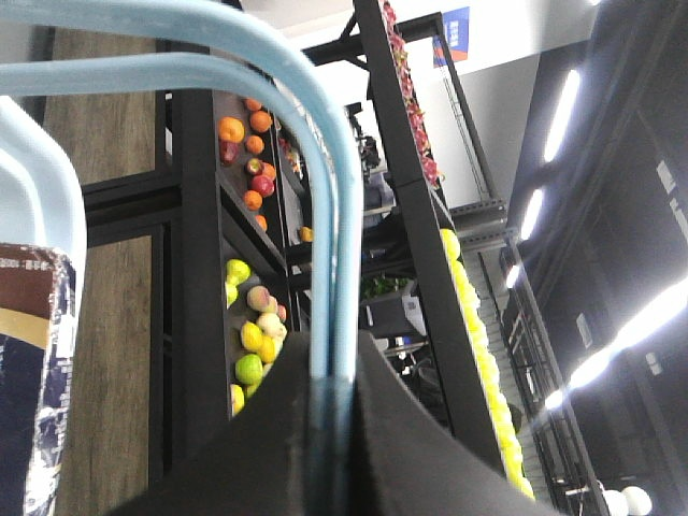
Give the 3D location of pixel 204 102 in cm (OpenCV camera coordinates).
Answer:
(-38.3, -40.1, 162.5)

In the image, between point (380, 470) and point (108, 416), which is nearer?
point (380, 470)

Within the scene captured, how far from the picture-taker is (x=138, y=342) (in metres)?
1.353

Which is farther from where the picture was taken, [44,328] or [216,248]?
[216,248]

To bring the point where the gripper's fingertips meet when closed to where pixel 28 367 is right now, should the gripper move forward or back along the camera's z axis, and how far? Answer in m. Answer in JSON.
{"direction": "forward", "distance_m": 0.083}

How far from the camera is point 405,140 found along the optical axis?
5.914ft

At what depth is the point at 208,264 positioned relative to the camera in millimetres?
1376

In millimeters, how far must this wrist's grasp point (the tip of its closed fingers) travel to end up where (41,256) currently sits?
150

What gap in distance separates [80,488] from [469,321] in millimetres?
1070

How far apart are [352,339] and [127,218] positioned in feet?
5.228

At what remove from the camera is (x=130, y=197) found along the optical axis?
158.0cm

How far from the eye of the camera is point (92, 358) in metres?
1.360

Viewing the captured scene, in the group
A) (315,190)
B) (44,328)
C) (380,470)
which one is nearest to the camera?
(380,470)

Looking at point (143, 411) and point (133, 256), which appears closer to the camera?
point (143, 411)

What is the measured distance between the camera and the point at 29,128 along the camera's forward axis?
0.231 m

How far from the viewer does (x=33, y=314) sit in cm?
20.8

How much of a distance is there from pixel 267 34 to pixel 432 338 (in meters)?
1.483

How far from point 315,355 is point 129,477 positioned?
131.0cm

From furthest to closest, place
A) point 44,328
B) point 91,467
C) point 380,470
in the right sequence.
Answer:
1. point 91,467
2. point 44,328
3. point 380,470

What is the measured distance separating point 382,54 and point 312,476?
2052 mm

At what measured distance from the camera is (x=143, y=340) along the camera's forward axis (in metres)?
1.353

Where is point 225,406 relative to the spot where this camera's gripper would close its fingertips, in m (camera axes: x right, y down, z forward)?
(-0.239, 0.362, 1.090)

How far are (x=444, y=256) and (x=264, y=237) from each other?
2.061 feet

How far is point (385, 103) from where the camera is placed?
6.218 ft

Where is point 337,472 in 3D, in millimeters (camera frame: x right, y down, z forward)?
(1, 42, 93)

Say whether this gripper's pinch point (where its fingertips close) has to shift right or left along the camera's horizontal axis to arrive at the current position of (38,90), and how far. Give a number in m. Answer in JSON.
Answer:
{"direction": "left", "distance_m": 0.077}

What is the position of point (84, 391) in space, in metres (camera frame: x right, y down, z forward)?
(-0.608, 0.390, 1.325)
